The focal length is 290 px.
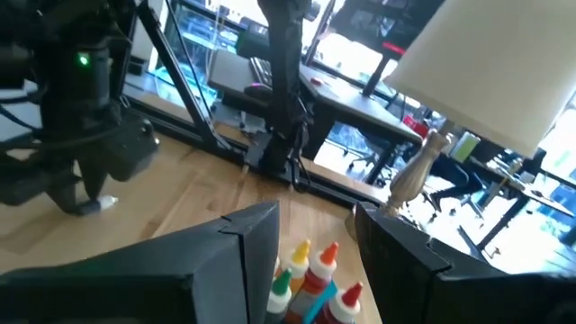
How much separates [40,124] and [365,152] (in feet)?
10.808

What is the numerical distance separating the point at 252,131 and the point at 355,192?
30.8cm

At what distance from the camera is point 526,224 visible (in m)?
3.823

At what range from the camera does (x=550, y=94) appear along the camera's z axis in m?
0.384

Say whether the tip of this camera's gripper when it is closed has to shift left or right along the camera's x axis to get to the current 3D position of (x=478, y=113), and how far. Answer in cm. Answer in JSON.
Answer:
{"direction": "right", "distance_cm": 23.6}

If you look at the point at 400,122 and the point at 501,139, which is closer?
the point at 501,139

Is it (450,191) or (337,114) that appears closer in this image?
(337,114)

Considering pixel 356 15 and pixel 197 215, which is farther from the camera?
pixel 356 15

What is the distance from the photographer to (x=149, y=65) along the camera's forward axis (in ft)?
10.219

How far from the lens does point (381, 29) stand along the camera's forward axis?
105.4 centimetres

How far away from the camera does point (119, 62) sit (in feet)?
1.791

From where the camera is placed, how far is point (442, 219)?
317.1cm

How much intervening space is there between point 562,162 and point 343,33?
3.845m

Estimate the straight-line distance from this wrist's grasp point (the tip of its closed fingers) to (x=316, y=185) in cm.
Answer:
55.0

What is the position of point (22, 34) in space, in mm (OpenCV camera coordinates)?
(-202, -94, 214)

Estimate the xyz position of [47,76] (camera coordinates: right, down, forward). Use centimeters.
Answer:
(-21.8, -7.6, 25.4)

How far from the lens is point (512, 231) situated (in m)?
3.596

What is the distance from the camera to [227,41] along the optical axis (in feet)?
10.645

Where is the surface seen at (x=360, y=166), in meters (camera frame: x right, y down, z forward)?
(0.772, 0.049, 3.394)

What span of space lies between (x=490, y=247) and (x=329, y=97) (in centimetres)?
295.3

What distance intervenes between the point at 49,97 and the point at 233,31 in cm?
327.0

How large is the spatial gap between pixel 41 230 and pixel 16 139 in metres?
0.190

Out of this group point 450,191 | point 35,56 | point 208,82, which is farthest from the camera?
point 450,191

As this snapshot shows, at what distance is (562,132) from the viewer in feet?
10.900

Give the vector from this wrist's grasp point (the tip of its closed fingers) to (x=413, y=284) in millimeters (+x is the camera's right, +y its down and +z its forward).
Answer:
(16, 9, -44)

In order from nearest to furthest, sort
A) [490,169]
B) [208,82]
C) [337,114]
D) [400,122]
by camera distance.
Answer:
[208,82]
[337,114]
[400,122]
[490,169]

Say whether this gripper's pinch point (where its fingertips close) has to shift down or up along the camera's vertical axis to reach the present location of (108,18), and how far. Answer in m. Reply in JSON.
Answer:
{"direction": "up", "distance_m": 0.144}
